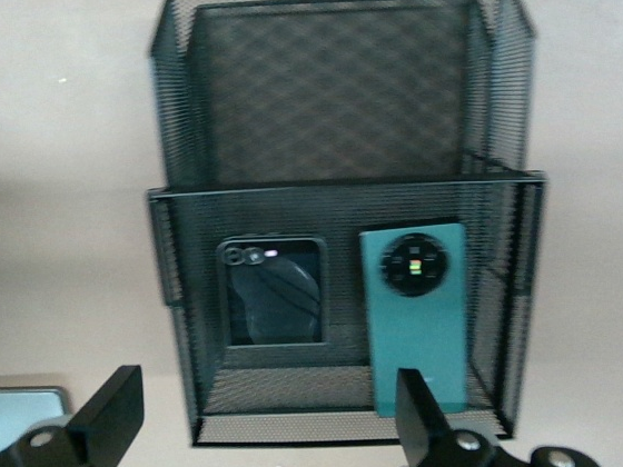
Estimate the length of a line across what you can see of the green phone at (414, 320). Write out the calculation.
Actual size ≈ 7.0 cm
Edges: (367, 325), (466, 316)
Apparent size = √((466 - 367)² + (325 - 316)²) = 99 px
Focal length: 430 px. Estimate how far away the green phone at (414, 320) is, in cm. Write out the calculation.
Depth = focal length · actual size / apparent size = 430 · 7.0 / 99 = 30.4 cm
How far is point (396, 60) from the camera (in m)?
0.385
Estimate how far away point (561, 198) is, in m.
0.419
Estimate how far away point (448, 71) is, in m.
0.387
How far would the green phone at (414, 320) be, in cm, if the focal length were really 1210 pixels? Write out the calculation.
Depth = focal length · actual size / apparent size = 1210 · 7.0 / 99 = 85.6 cm
